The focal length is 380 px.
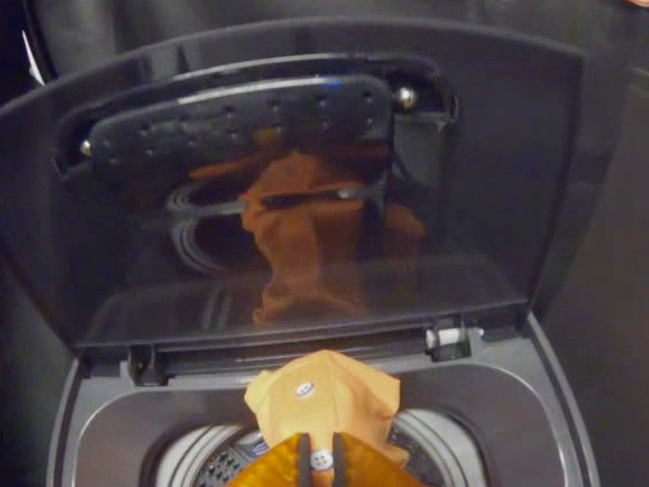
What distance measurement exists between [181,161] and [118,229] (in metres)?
0.059

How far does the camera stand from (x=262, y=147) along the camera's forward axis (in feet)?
0.513

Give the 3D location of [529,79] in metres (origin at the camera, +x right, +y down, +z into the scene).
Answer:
(0.094, -0.092, 0.143)

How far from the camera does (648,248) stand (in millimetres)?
162

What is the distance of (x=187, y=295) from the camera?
0.212 meters

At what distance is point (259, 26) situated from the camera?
12.3 cm

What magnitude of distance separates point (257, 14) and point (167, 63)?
0.288 metres

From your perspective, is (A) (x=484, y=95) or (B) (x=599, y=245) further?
(B) (x=599, y=245)

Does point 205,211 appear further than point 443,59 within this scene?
Yes

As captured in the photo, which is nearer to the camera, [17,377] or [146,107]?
[146,107]

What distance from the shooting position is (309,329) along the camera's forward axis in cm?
23.6

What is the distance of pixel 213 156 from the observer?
15.6 centimetres

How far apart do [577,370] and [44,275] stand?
373mm

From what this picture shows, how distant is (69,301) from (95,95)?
151mm

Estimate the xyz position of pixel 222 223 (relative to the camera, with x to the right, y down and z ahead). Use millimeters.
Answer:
(-50, -12, 184)

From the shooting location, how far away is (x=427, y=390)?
9.88 inches

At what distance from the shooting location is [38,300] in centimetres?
19.8

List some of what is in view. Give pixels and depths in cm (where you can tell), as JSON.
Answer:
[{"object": "small grey top-loading washing machine", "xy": [104, 460], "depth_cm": 19.2}, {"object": "orange garment", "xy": [325, 396]}]
